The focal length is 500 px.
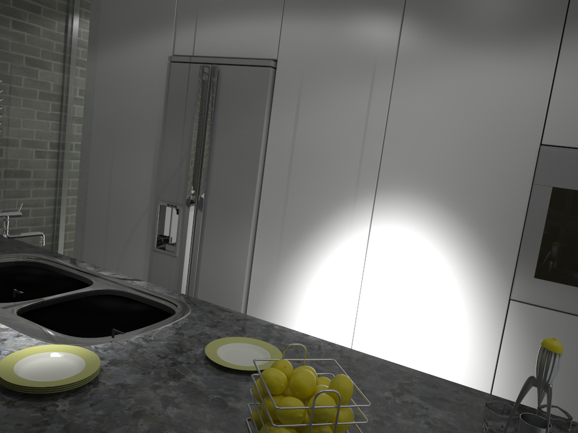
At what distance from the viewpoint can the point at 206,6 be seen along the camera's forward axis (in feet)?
9.70

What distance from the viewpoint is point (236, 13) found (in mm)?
2860

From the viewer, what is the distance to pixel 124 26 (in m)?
3.28

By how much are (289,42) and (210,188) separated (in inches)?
37.3

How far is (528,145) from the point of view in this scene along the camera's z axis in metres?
2.19

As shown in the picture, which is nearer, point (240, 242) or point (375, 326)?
point (375, 326)

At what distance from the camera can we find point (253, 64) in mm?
2782

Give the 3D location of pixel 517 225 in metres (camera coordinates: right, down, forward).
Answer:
(1.02, 0.04, 2.23)

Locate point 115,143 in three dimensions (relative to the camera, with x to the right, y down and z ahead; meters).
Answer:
(-1.17, -0.49, 3.38)

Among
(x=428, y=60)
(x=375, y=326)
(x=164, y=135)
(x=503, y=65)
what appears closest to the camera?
(x=503, y=65)

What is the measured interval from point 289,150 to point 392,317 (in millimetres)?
1040

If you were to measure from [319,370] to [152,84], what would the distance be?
241 cm

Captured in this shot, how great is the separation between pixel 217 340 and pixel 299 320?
138 centimetres

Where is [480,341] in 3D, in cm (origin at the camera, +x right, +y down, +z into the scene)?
(89, 59, 233)

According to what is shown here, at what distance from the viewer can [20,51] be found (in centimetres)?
417

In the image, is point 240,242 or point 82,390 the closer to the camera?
point 82,390

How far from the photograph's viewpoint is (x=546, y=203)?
7.10 feet

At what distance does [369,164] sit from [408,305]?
2.39ft

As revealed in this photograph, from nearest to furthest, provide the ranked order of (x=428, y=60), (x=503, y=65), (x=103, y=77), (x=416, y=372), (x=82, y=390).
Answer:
(x=82, y=390), (x=416, y=372), (x=503, y=65), (x=428, y=60), (x=103, y=77)

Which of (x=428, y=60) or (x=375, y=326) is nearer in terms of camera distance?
(x=428, y=60)

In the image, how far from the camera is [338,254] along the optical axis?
2.65m

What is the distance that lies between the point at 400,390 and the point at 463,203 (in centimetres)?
125

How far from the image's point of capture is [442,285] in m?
2.40
